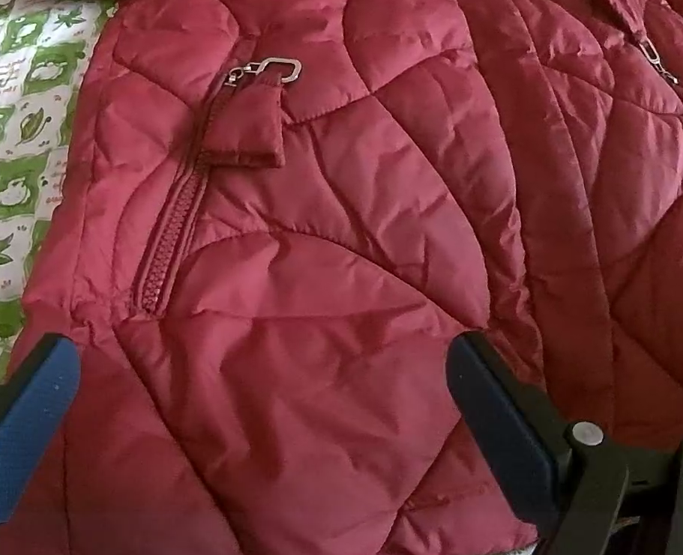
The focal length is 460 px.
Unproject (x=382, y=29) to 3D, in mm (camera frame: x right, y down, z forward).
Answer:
(28, -139, 236)

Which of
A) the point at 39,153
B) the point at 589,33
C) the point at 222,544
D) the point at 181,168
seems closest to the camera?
the point at 222,544

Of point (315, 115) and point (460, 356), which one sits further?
point (315, 115)

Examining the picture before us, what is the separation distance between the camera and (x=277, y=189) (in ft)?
0.672

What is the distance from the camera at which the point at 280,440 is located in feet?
0.506

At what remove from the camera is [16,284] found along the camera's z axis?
7.71 inches

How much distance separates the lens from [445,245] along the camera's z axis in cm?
21.2

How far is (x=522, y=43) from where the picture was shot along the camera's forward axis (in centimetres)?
24.9

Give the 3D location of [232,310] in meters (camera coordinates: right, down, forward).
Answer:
(-0.043, 0.014, 0.183)

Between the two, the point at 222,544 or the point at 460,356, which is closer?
the point at 460,356

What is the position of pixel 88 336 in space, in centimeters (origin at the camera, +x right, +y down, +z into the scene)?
(-9.3, 2.5, 15.5)

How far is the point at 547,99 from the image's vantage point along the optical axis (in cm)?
23.4

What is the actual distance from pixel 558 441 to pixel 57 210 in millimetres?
197

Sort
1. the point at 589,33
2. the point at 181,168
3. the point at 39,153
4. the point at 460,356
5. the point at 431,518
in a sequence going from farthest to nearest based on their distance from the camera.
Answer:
the point at 589,33 → the point at 39,153 → the point at 181,168 → the point at 431,518 → the point at 460,356

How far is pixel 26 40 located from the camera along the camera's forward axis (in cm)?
24.4

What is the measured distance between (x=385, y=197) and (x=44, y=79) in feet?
0.770

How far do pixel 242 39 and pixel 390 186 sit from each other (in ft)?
0.400

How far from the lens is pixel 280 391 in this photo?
0.540ft

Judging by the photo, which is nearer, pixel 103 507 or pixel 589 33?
pixel 103 507

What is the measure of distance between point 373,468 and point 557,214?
152 millimetres

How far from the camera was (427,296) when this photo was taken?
0.680 ft

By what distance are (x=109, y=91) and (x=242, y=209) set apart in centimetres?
9.8

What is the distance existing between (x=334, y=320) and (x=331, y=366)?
0.073 feet
